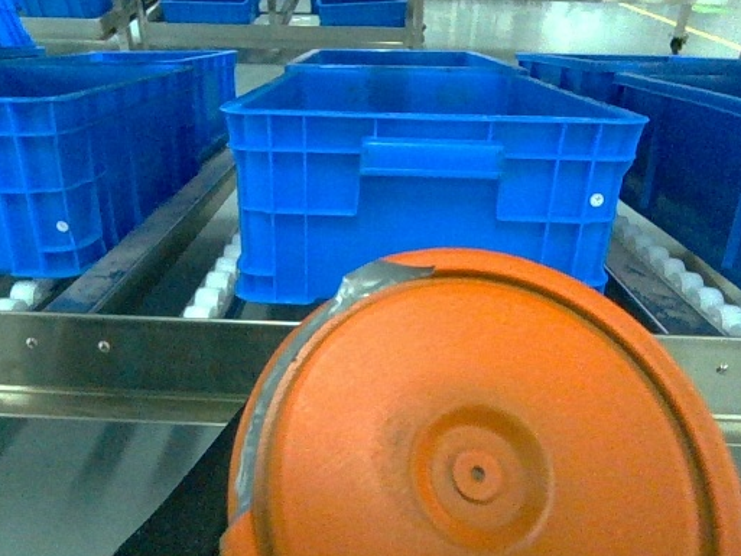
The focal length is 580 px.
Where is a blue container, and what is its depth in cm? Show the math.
Position in the image: (367, 165)
Edges: (239, 188), (626, 167)
Span in the image = √((626 - 239)² + (188 - 167)²) = 388 px
Real span ≈ 29.6 cm
Distance from the camera = focal length · real span / span in the image = 580 · 29.6 / 388 = 44.2 cm
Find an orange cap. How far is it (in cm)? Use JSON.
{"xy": [475, 429], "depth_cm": 8.0}
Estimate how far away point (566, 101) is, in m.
0.56
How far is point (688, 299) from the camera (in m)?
0.56
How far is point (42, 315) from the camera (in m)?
0.44
